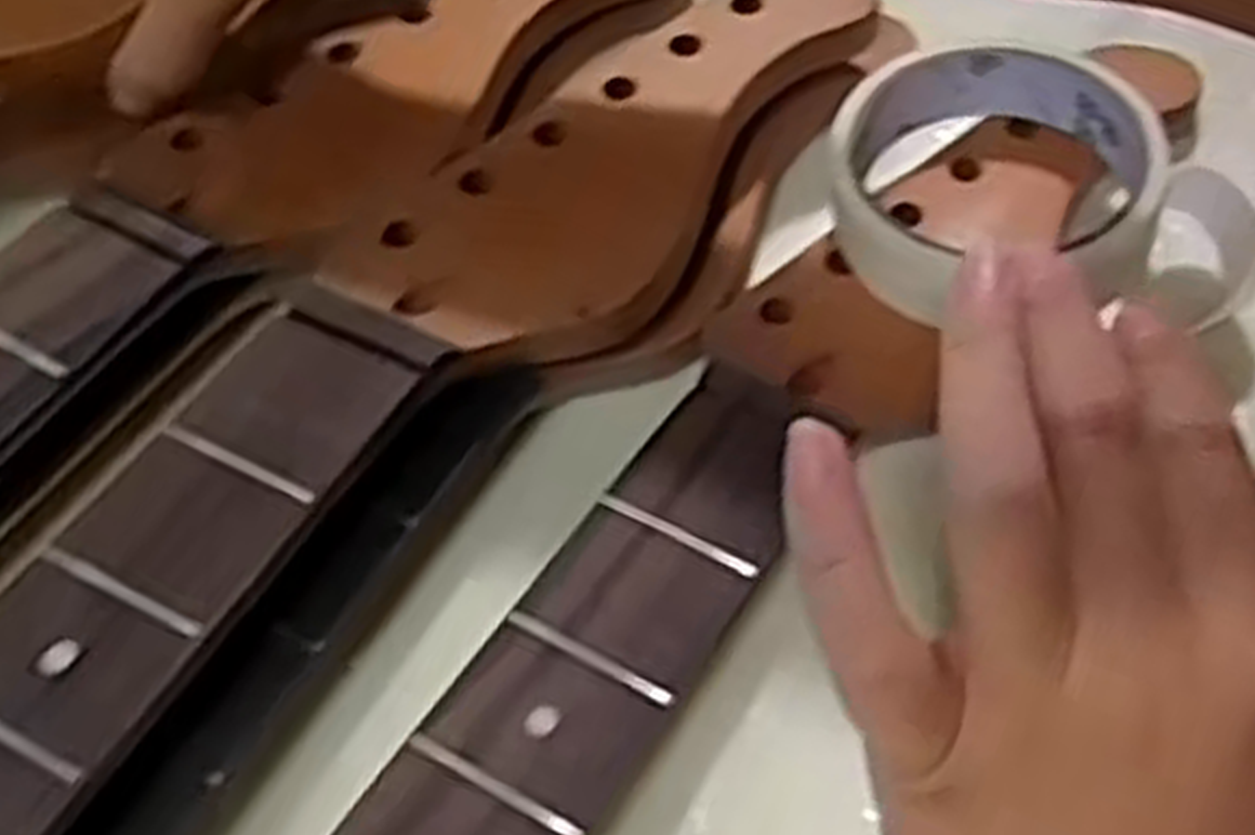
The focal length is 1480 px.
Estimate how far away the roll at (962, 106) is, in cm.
40.4
